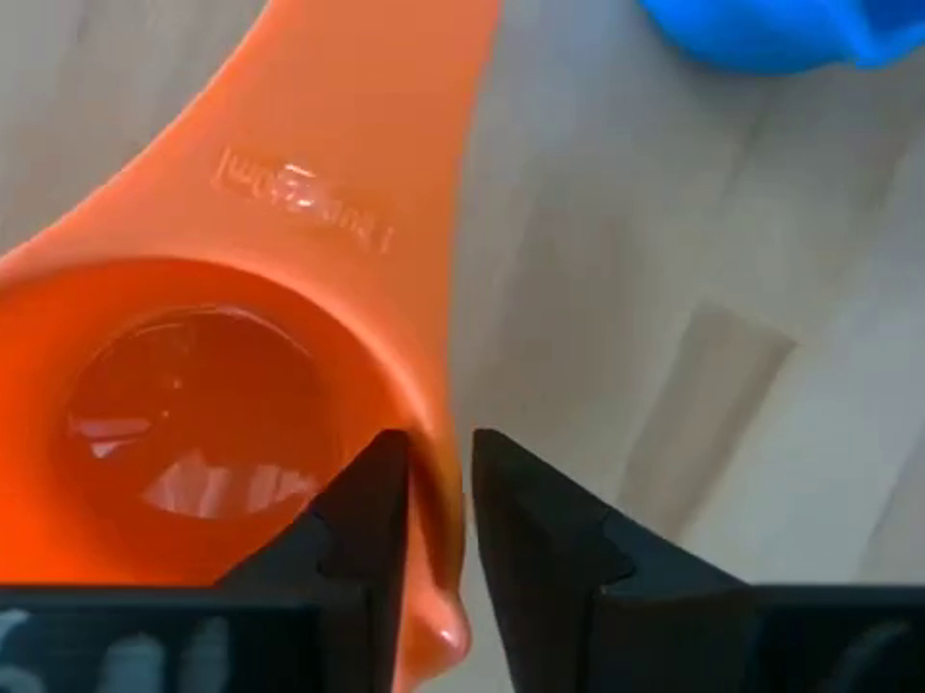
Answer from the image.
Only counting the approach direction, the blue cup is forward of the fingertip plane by 0.033 metres.
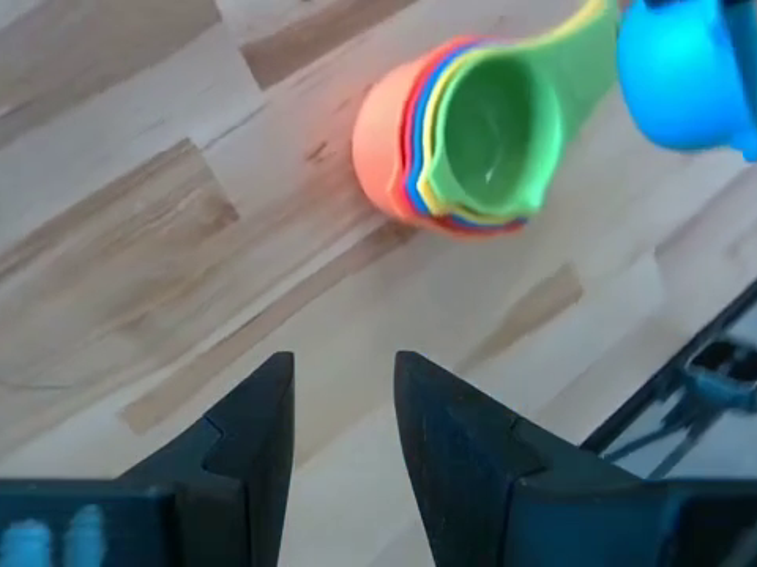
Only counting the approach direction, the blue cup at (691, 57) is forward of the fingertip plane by 0.061 metres.
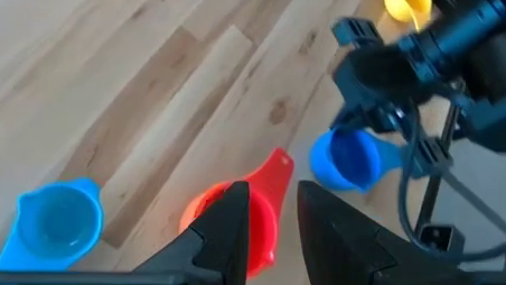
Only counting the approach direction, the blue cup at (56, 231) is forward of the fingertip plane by 0.158 metres.
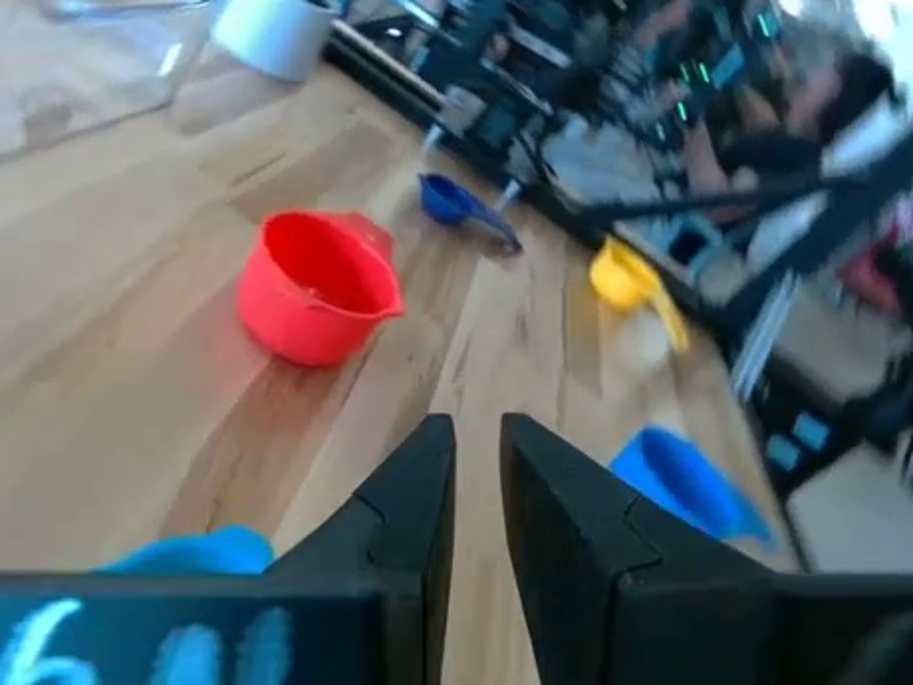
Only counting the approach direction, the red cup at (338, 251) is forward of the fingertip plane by 0.261 metres.
